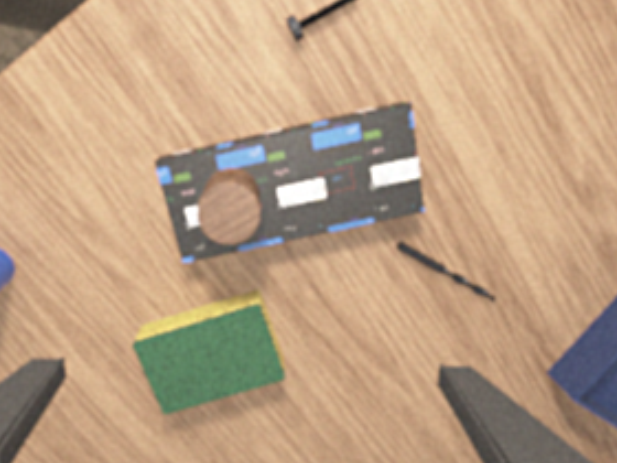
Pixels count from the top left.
Find the difference in distance from the camera, the sponge at (210, 353) versus the cylinder at (230, 206). Roughly is fine. Reply in plain English. Around 7 cm deeper.
how far the sponge at (210, 353) from the cylinder at (230, 206)
Roughly is fine. Reply in plain English. About 12 cm.
How far is the bolt at (320, 14) from where the picture was taken? Roughly is fine. Reply in plain English. I'd estimate 34 cm.
Depth-wise, the point at (554, 426) or the point at (307, 25): which comes first? Reply in plain English. The point at (307, 25) sits closer.
Given 20 cm, is the box at (302, 179) nearer the camera than that? Nope.
Estimate depth: the point at (31, 197). Roughly is fine. Reply in plain English. Somewhere near 36 cm.
Depth to the point at (488, 283), please. Roughly is fine. Reply in plain English. Approximately 41 cm.
